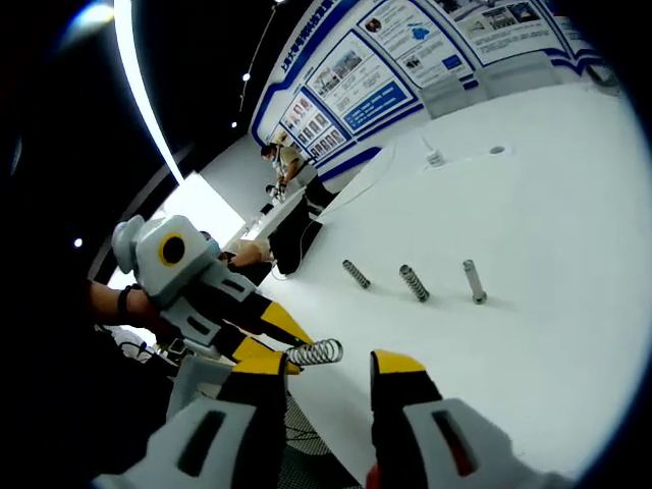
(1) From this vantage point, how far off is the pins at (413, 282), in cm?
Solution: The pins at (413, 282) sits about 22.9 cm away.
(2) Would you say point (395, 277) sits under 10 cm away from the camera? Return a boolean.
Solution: false
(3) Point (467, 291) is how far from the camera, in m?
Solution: I'd say 0.205 m.
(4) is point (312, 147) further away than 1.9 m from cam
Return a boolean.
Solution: true
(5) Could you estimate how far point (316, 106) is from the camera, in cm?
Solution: Estimated at 253.3 cm.
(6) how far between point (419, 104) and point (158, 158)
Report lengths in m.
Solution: Estimated: 4.072 m.
